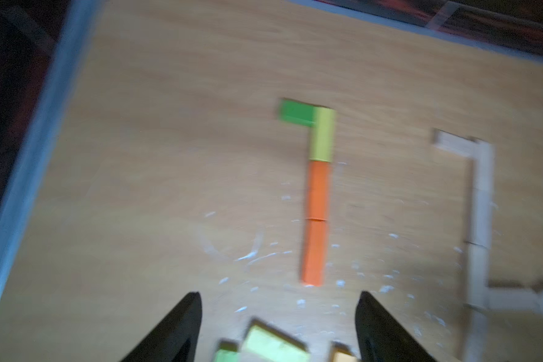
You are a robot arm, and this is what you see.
Q: Teleop check — nudging the hand 3.5 cm forward, would it still be short of the light green block at (231, 355)?
A: Yes
Q: how far left right up down to get on the yellow-green block at (323, 128)
Report lengths in centimeters. Round it.
A: 8 cm to the right, 1 cm up
Q: Determine the left-right offset of the orange block at (317, 227) from the fingertips. Report lengths in centimeters. Round it.
A: 7 cm to the right
